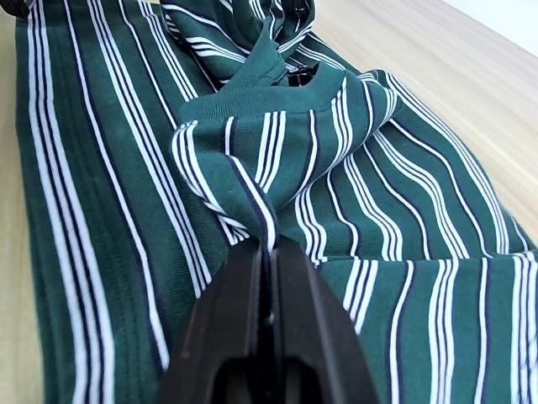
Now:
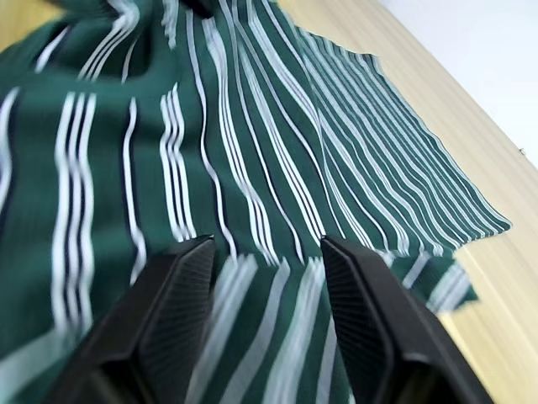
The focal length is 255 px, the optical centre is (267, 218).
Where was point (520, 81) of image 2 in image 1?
out of view
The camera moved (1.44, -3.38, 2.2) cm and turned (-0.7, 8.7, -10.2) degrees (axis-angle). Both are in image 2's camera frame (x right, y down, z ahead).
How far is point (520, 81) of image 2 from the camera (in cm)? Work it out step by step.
In image 1: out of view, so can't triangulate
Depth by eye ~ 51.3 cm
